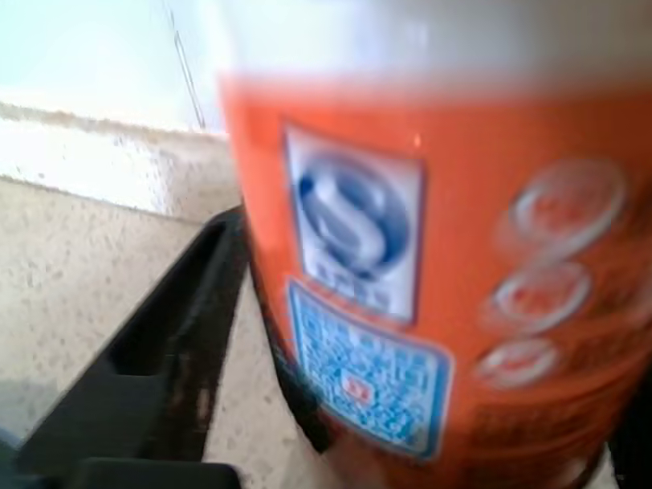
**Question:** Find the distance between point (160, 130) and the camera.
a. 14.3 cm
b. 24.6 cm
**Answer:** b

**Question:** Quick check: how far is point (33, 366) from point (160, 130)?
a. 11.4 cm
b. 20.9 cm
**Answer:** a

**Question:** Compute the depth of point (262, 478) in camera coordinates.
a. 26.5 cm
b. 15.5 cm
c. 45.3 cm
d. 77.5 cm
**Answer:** b

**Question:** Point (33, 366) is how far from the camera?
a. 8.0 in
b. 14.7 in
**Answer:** a

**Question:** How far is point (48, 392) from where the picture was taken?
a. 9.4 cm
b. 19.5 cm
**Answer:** b

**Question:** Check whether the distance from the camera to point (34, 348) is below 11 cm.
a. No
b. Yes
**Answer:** a

